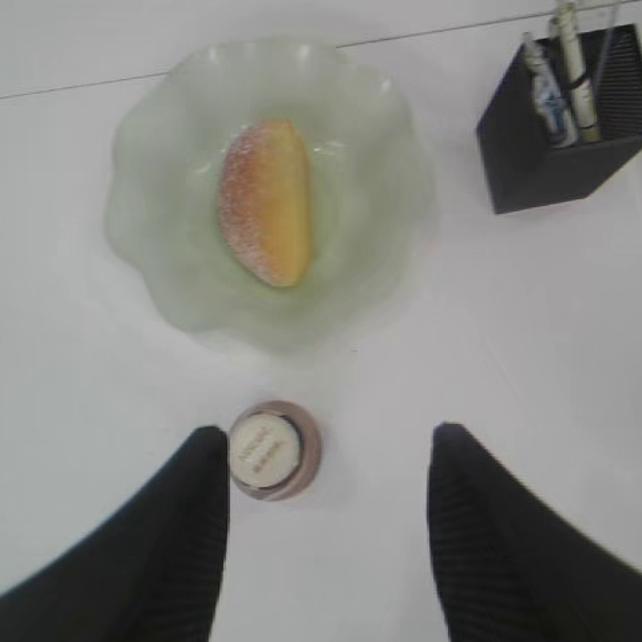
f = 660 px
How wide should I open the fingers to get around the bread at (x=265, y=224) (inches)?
2.3 inches

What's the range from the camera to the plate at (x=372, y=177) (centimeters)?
47.7 centimeters

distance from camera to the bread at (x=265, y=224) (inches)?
16.7 inches

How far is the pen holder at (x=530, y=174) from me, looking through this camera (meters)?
0.418 meters

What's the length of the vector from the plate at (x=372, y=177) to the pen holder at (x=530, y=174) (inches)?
4.4 inches

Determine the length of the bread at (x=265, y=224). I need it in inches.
4.3 inches

